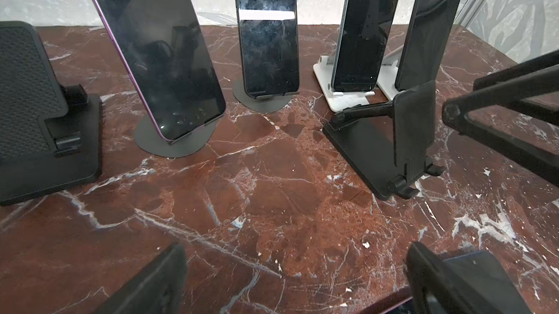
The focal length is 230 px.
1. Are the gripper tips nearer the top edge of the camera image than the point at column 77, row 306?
Yes.
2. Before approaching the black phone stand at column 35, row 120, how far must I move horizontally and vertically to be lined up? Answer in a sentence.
The alignment correction needed for the black phone stand at column 35, row 120 in the gripper frame is 20.5cm left and 0.9cm up.
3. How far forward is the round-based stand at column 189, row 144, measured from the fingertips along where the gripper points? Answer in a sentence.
Projected onto the approach axis, the distance from the fingertips to the round-based stand at column 189, row 144 comes to 15.9cm.
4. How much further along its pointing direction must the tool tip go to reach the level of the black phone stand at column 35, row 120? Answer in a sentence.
Looking down the gripper's axis, the fingertips are behind the black phone stand at column 35, row 120 by 10.0cm.
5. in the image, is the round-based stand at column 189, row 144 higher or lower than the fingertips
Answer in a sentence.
In the image, the round-based stand at column 189, row 144 appears higher than the fingertips.
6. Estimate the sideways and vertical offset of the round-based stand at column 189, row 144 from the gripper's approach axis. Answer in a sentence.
To center the round-based stand at column 189, row 144 on the tool axis, the gripper moves 12.0cm left and 4.8cm down.
